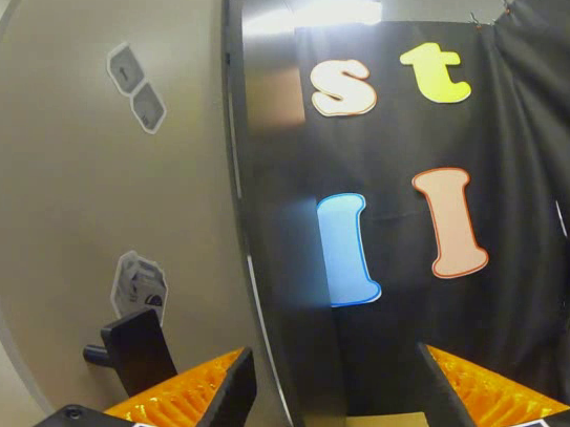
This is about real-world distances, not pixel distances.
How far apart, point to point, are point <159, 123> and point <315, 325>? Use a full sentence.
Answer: Measured point to point, point <159, 123> and point <315, 325> are 15.6 inches apart.
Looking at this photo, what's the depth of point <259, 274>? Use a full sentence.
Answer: The camera depth at point <259, 274> is 12.1 inches.
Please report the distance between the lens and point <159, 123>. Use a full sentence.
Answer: The image puts point <159, 123> at a depth of 7.9 inches.
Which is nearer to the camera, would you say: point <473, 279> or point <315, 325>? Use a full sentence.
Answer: Comparing point <473, 279> and point <315, 325>, the smaller distance from the camera belongs to point <315, 325>.
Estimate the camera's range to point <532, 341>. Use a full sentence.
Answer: Relative to the camera, point <532, 341> sits at a depth of 27.4 inches.
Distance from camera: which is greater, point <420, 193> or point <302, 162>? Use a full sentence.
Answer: Of the two, point <420, 193> and point <302, 162>, the farther is point <420, 193>.
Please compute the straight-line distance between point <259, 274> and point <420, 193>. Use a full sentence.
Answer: The real-world distance between point <259, 274> and point <420, 193> is approximately 25.1 inches.
